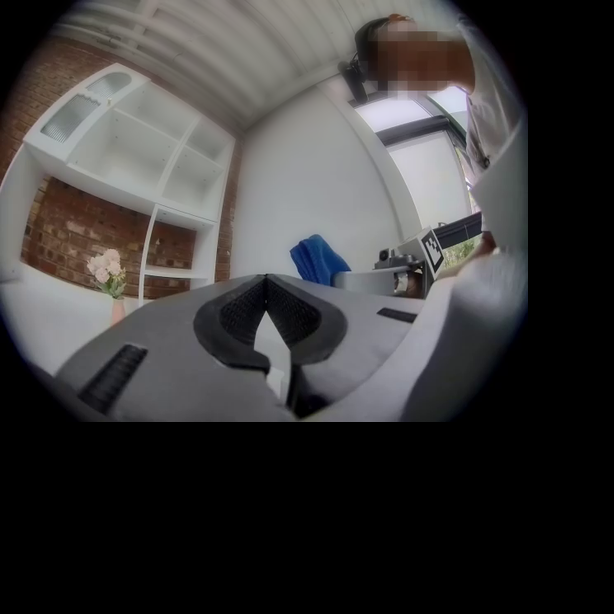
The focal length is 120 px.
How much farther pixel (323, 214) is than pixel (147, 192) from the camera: two hundred fifty millimetres.
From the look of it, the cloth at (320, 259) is one hundred twenty-five millimetres from the camera.
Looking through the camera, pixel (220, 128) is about seven hundred fifty-five millimetres away.
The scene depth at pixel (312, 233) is six hundred twenty-three millimetres.
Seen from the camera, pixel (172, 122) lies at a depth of six hundred twenty-three millimetres.
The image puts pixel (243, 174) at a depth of one thousand two hundred eighteen millimetres.
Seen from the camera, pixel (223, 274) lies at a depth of eight hundred fifty-nine millimetres.
